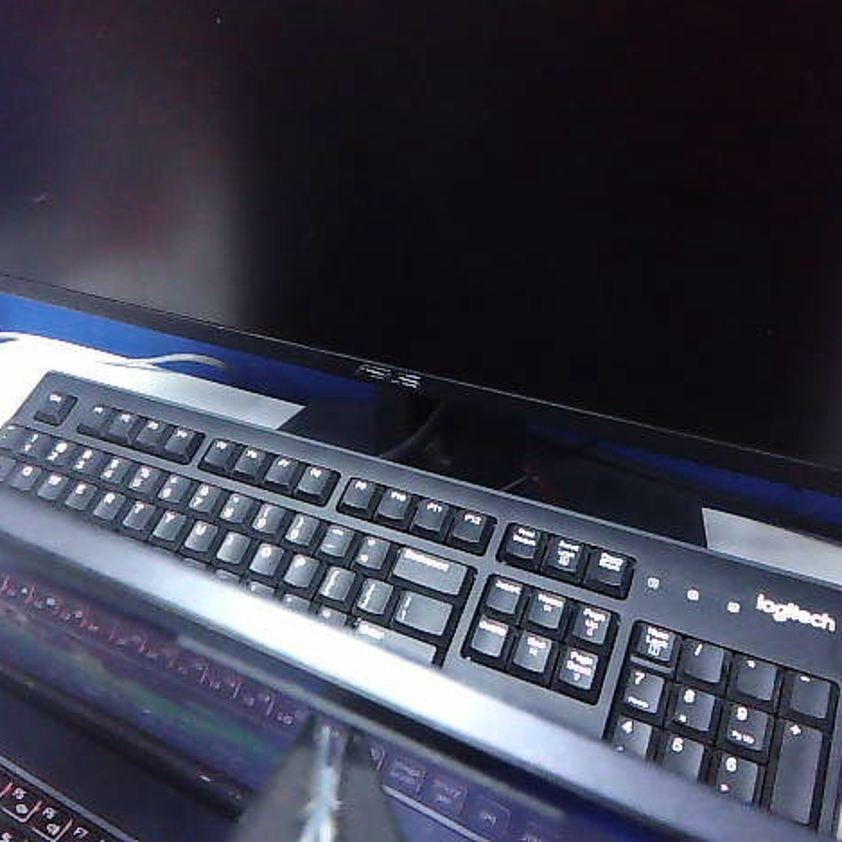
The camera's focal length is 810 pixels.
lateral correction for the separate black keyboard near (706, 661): Right
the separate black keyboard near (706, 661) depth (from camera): 32 centimetres
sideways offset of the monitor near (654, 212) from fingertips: Right 8 centimetres
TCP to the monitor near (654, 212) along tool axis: 18 centimetres
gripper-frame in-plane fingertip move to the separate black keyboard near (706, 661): Right 12 centimetres; down 17 centimetres
